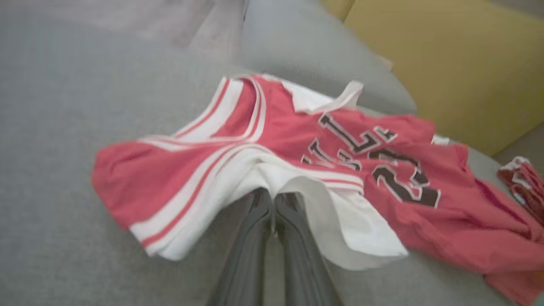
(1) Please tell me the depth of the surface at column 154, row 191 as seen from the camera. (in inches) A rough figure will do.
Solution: 4 in
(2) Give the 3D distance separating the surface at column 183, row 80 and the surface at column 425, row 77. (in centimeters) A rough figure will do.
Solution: 82 cm
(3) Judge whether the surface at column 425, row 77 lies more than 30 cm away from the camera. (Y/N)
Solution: Y
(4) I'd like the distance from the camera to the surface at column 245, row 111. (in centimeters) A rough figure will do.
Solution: 20 cm
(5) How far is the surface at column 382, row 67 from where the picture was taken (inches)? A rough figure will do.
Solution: 31 in
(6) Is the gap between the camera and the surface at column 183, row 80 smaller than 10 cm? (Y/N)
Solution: N
